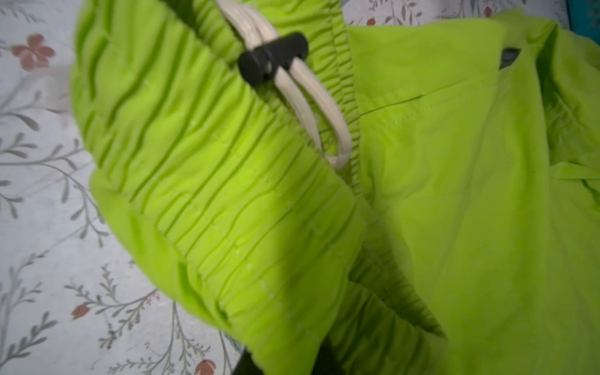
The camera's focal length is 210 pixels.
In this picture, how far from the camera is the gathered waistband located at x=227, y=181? approx. 6.1 centimeters
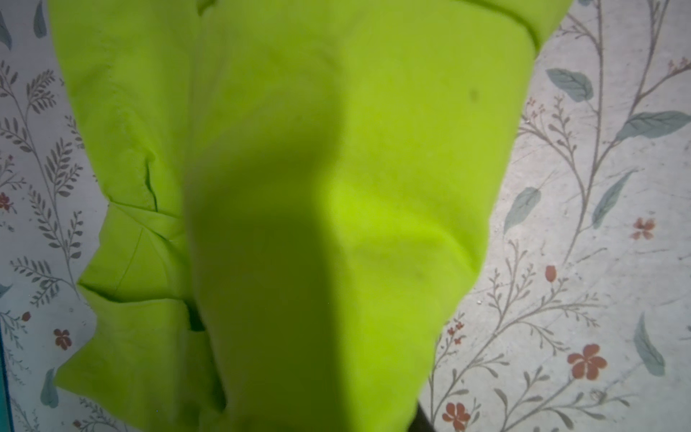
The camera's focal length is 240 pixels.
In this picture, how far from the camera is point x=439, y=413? approx. 14.4 centimeters
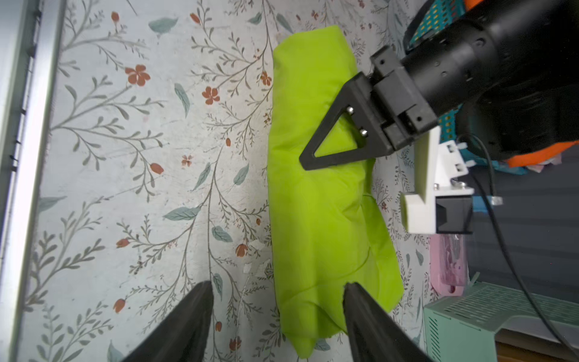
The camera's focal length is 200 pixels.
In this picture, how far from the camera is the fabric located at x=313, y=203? approx. 18.5 centimeters
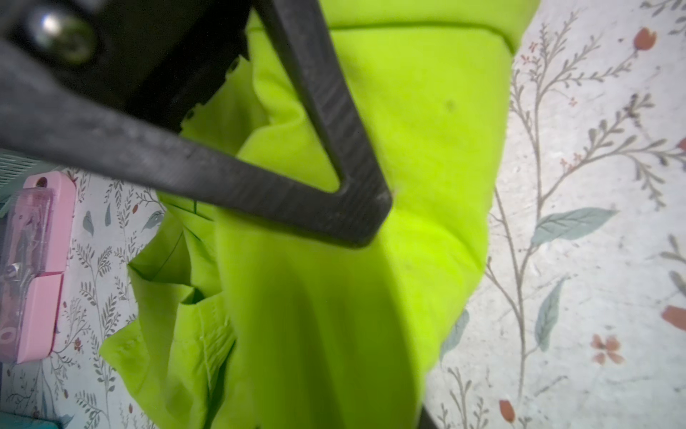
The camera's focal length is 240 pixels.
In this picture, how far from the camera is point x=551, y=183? approx. 10.7 centimeters
